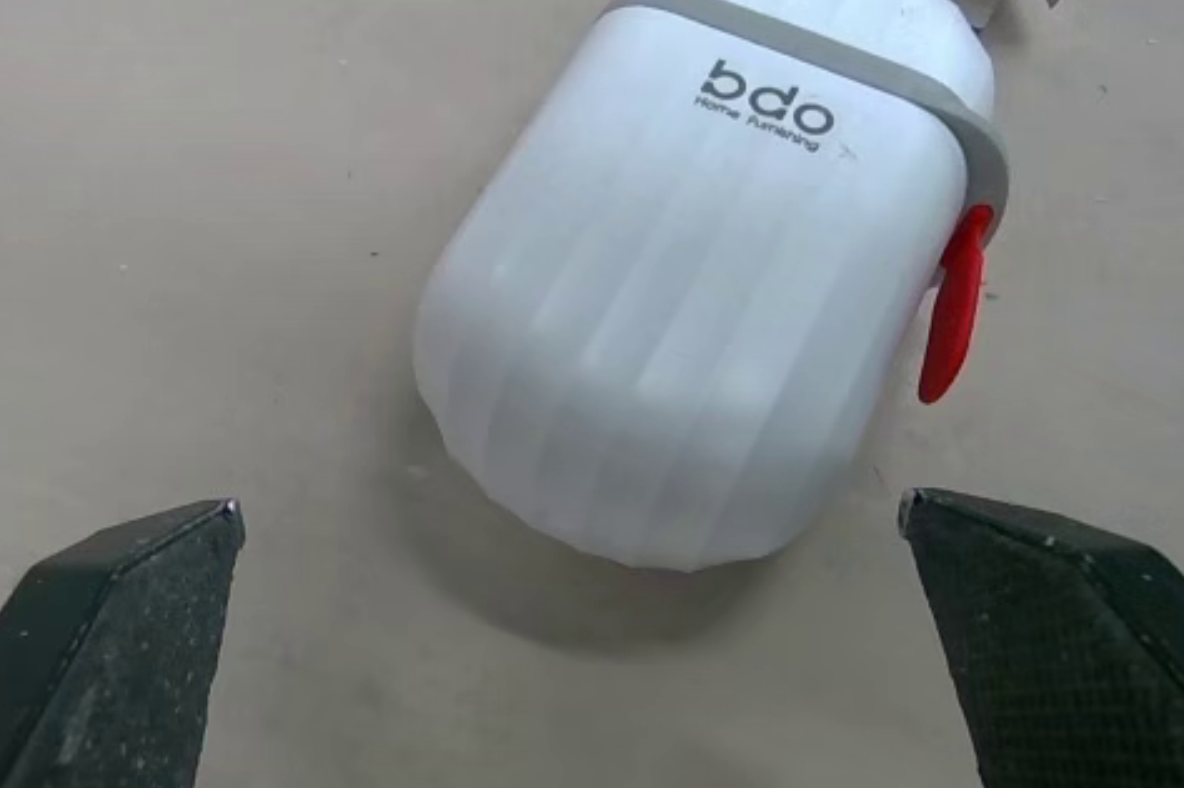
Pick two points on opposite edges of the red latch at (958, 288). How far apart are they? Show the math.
Actual span ≈ 3.0 cm
Edges: (937, 400), (975, 206)
Span in pixels = √((975 - 937)² + (400 - 206)²) = 198 px
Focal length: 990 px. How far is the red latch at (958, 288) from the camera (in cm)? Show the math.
Distance from the camera = focal length × actual span / span in pixels = 990 × 3.0 / 198 = 15.0 cm
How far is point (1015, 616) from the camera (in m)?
0.082
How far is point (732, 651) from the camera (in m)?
0.138
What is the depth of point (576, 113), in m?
0.140
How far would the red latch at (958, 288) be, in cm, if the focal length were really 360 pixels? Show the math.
Distance from the camera = focal length × actual span / span in pixels = 360 × 3.0 / 198 = 5.5 cm
